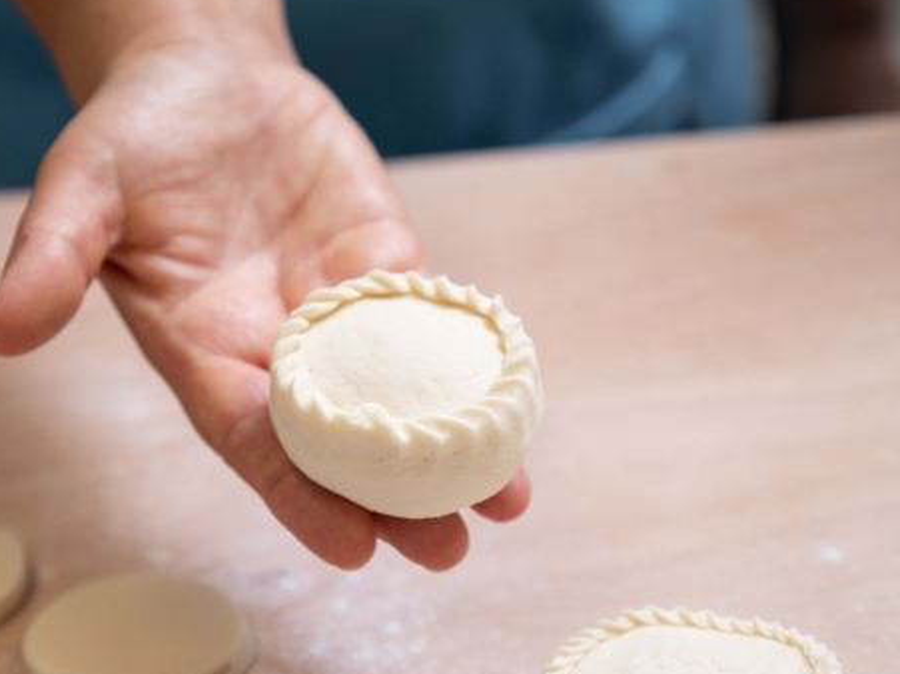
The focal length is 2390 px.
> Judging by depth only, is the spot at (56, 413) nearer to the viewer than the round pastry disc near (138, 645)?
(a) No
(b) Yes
a
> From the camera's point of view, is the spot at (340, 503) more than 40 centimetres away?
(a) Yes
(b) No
a
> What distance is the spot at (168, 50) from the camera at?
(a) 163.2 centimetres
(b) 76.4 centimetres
b
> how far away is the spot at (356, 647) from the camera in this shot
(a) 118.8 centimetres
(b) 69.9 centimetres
b
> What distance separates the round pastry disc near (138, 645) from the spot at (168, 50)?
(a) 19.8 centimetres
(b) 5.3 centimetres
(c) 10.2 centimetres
a
